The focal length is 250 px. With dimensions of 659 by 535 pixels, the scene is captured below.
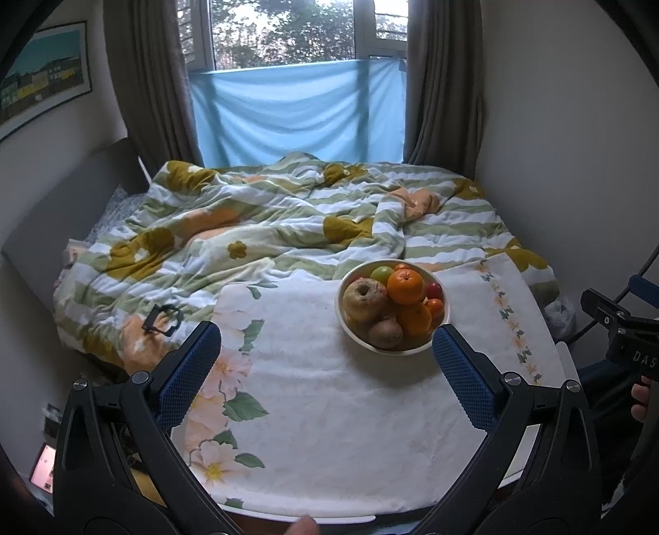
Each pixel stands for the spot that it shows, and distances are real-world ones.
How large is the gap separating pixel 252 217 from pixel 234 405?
30.22 inches

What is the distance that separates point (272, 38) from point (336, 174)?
927 millimetres

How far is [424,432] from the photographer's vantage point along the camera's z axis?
26.7cm

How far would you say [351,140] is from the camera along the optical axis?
4.862 feet

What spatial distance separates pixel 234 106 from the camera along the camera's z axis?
4.225ft

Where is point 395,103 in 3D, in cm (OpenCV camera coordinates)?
(41.6, -91.5, 133.2)

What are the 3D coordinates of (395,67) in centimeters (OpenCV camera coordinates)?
(39.9, -108.8, 116.8)

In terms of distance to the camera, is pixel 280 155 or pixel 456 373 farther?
pixel 280 155

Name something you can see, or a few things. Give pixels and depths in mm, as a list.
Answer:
- white bowl (415,350): 336 mm
- green apple (381,273): 430 mm
- floral cloth (330,403): 315 mm
- blue cloth (297,111): 1350 mm
- brownish apple (365,298): 372 mm
- kiwi (385,333): 336 mm

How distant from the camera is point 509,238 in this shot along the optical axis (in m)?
0.783

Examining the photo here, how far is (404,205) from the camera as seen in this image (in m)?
0.948

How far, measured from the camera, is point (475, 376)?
0.070 meters

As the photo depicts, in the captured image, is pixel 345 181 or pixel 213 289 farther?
pixel 345 181

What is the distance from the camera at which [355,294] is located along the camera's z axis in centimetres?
38.4

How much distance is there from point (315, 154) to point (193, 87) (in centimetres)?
92.1

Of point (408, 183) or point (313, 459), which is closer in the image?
point (313, 459)

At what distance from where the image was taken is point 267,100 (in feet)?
4.219

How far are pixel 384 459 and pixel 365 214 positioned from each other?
2.730 feet
